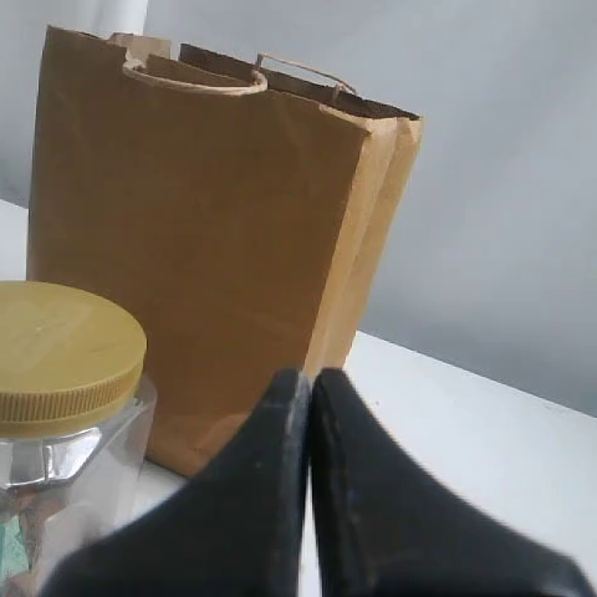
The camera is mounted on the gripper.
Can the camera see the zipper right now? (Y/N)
N
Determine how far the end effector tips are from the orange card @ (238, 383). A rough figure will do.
No orange card visible
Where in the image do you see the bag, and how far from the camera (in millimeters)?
(203, 235), 369mm
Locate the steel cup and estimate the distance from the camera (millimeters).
Not in this picture
